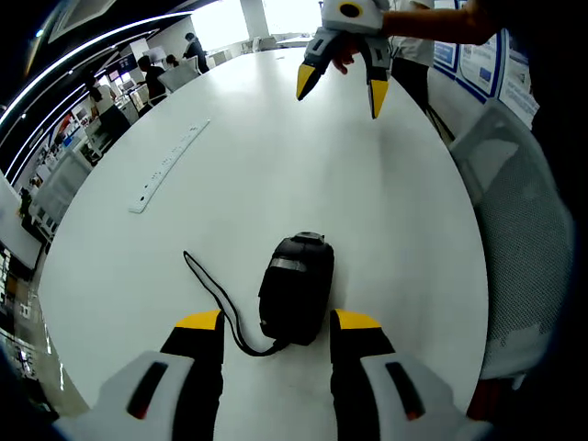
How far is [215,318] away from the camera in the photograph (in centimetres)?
9.2

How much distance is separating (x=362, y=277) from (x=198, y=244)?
0.655ft

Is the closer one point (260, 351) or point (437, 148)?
point (260, 351)

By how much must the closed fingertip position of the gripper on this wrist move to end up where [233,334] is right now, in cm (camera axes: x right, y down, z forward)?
(-5.4, 5.0, 4.7)

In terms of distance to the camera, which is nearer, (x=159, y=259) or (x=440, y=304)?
(x=440, y=304)

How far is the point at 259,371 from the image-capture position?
146 mm

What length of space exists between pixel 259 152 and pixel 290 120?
12.0cm

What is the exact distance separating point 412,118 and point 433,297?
1.373 ft

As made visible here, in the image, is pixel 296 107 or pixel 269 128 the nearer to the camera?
pixel 269 128

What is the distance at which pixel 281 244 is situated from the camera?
0.434 ft

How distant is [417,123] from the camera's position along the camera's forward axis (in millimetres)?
338

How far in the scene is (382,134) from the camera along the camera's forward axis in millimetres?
315

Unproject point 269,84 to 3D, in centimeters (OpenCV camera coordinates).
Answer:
(-5.7, -48.8, 54.8)

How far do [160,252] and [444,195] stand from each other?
435 mm

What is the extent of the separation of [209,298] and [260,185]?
0.167 meters

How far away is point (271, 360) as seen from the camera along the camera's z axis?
0.499ft

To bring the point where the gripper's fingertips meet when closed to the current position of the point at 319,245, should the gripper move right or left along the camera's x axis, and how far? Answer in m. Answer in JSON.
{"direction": "right", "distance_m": 0.019}

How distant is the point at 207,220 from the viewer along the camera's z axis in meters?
0.251

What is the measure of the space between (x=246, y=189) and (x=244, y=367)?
0.227 metres

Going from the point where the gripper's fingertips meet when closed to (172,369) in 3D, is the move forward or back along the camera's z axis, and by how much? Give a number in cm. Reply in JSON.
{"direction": "back", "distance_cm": 6.9}

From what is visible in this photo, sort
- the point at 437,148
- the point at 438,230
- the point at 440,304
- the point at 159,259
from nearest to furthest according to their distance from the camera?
the point at 440,304 → the point at 438,230 → the point at 159,259 → the point at 437,148

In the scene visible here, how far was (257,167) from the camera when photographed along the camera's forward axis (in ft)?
0.965

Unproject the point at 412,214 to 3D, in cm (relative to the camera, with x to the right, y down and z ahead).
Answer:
(16.7, -1.2, 21.7)

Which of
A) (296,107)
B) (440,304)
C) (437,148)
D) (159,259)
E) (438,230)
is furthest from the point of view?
(296,107)

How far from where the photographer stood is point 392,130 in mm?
322

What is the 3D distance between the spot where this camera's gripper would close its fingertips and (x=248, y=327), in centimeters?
8.4

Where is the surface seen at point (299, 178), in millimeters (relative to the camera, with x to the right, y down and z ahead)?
(19, -64, 270)
